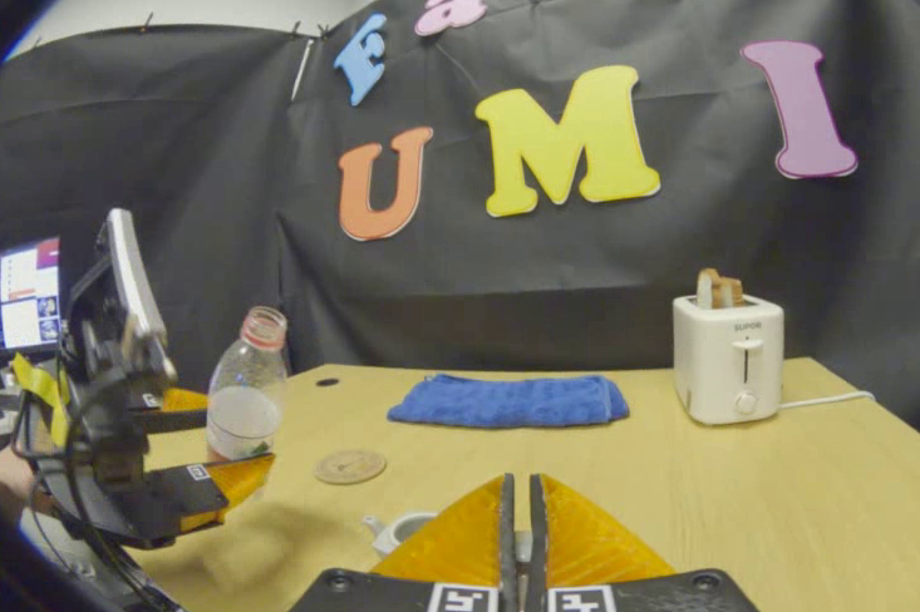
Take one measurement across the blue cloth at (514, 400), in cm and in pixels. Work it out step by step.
Actual size ≈ 35.6 cm
Opposite edges: (403, 400), (627, 402)
Size in pixels = √((627 - 403)² + (402 - 400)²) = 224 px
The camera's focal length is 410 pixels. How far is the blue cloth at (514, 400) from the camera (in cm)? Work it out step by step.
Depth = focal length × actual size / size in pixels = 410 × 35.6 / 224 = 65.2 cm
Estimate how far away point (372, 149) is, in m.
1.06
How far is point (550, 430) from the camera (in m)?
0.55
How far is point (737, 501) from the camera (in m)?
0.32
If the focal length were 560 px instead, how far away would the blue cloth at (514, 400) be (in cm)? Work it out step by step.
Depth = focal length × actual size / size in pixels = 560 × 35.6 / 224 = 89.0 cm
